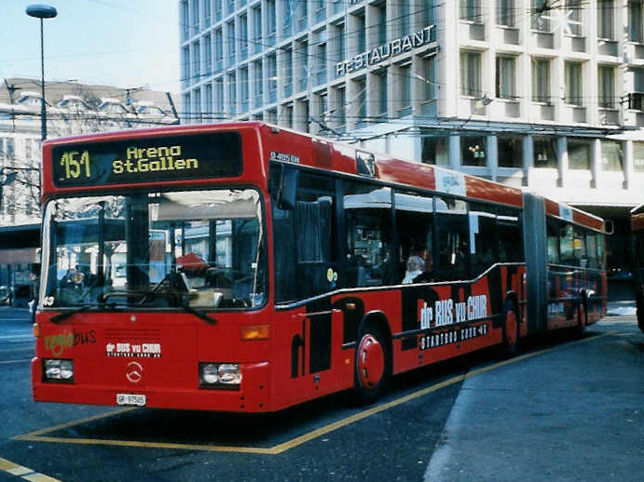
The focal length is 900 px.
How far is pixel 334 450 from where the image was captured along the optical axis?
24.7ft

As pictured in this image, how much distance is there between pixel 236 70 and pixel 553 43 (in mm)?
20663

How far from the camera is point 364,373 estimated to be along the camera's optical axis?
9.84 metres

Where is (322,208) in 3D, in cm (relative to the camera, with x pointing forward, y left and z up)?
(913, 0, 33)

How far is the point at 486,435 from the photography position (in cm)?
795

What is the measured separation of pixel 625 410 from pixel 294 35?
1558 inches

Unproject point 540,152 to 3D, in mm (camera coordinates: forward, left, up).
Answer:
(40619, -9758, 3983)

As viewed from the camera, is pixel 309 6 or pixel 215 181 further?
pixel 309 6

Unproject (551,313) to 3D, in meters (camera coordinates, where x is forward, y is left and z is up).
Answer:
(17.98, -4.55, -1.43)

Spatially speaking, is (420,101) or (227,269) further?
(420,101)

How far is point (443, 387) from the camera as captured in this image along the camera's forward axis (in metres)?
11.6

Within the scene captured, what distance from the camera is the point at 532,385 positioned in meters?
11.2

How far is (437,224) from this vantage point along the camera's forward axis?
479 inches

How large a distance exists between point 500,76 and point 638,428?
32.2 m

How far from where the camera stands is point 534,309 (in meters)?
17.1

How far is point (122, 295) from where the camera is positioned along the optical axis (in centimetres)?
803

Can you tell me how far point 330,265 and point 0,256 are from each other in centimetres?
4561

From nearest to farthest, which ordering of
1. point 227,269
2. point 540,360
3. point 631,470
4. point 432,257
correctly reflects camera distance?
point 631,470 < point 227,269 < point 432,257 < point 540,360

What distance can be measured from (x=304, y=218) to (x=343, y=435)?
6.81 feet

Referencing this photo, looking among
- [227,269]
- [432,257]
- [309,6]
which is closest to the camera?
[227,269]

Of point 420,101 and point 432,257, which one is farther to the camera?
point 420,101

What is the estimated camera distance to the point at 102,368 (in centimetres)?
806

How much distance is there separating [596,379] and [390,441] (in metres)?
4.92
